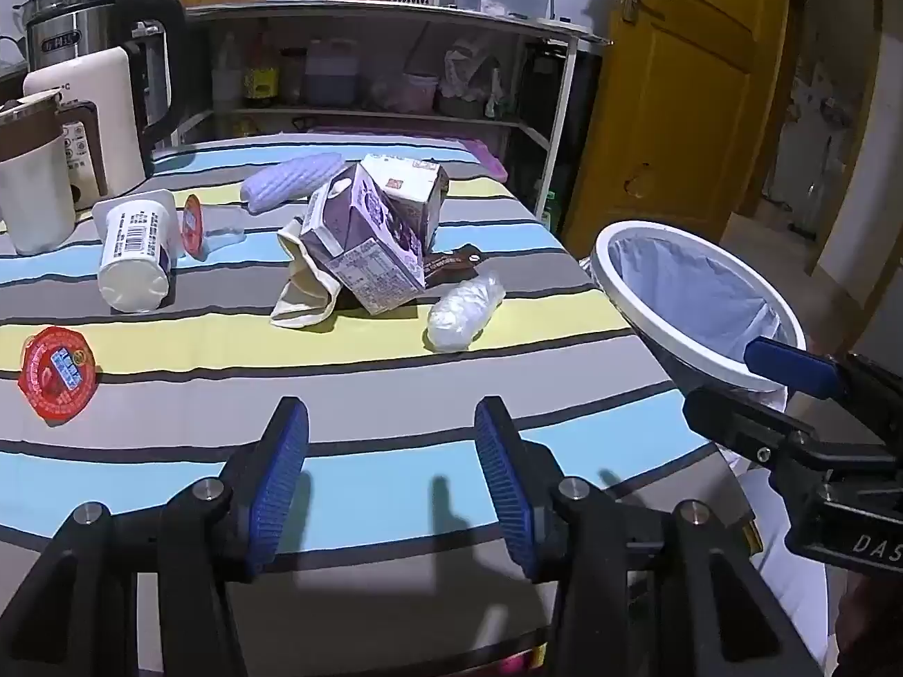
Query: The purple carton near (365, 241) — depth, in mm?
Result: 208 mm
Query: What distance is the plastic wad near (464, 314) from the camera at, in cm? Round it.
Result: 23 cm
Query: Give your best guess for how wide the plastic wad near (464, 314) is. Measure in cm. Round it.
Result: 3 cm
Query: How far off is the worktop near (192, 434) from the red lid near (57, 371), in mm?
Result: 76 mm
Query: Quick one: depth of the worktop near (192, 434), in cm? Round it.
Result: 17 cm
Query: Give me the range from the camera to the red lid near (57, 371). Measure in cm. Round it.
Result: 15 cm
